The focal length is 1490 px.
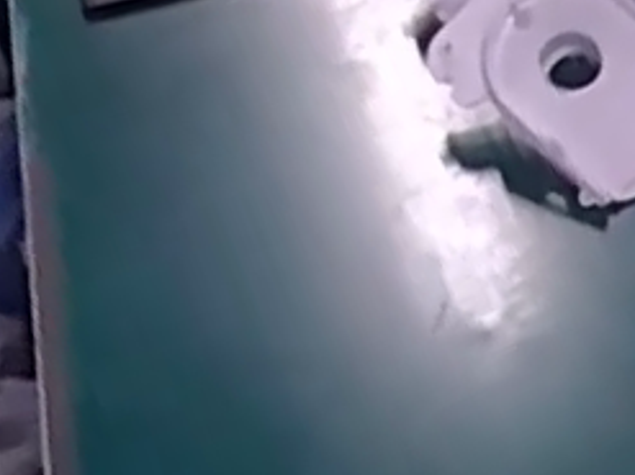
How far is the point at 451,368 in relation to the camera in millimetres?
517

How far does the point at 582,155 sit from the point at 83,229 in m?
0.183

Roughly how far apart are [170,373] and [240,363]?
0.079ft

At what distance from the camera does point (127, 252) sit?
0.552 m

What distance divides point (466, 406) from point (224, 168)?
0.431 ft

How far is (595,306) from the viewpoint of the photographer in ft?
1.700

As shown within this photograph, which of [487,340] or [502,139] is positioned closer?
[487,340]

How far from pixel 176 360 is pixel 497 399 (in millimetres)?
113

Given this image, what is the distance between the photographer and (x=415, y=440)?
0.517 m

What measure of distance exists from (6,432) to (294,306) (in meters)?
0.316

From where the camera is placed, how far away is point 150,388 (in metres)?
0.528

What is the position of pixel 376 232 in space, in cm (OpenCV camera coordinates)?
(2.2, -0.2, 54.4)

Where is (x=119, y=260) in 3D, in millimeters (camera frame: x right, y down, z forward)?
(-71, 8, 552)

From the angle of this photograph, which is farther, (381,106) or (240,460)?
(381,106)

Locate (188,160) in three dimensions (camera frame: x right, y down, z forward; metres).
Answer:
(-0.048, -0.029, 0.572)

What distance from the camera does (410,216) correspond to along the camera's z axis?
54.6cm

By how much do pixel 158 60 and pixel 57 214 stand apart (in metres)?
0.082

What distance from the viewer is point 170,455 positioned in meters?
0.526

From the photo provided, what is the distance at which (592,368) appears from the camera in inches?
20.10

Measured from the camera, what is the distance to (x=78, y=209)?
558 millimetres
